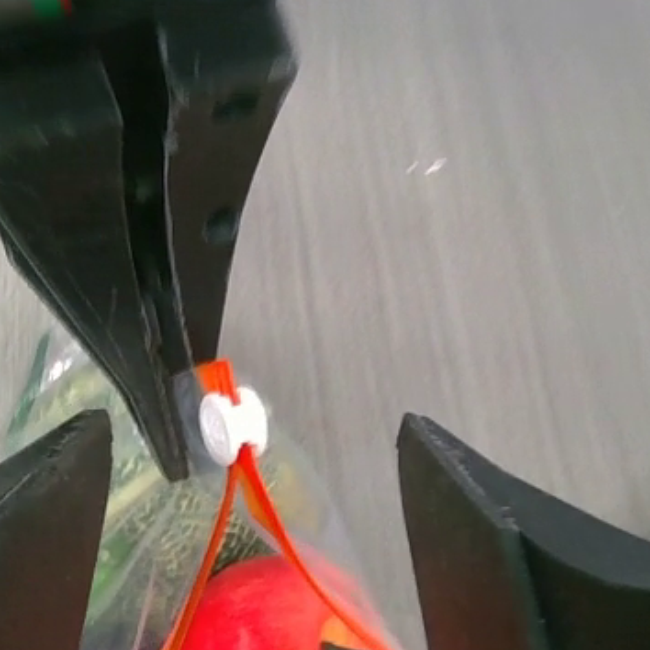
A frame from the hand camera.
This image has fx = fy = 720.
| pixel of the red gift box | Not in the image. |
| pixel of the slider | (226,421) |
